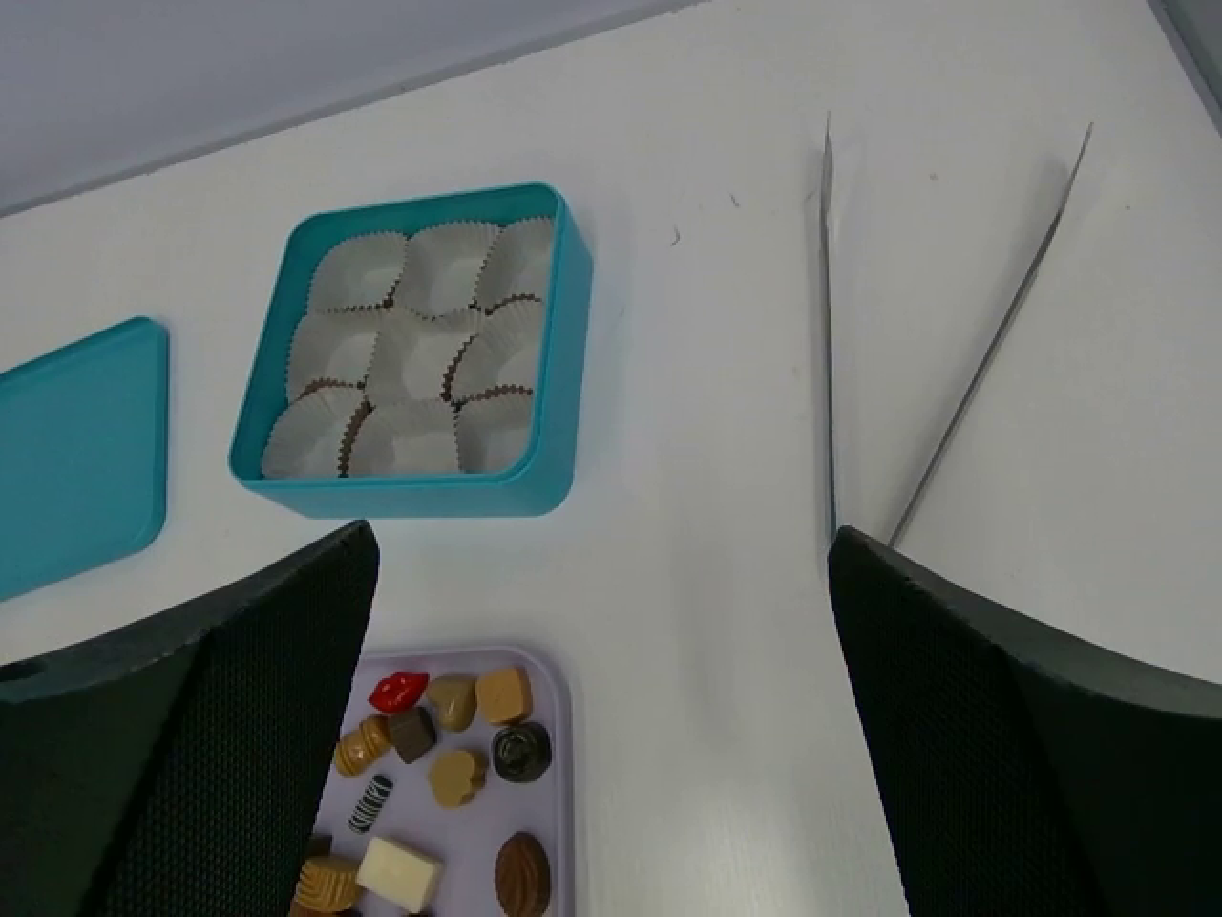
Prompt: How wide is the chocolate at (520, 746) from the gripper's point of view (centimetres)?
Response: 2.7

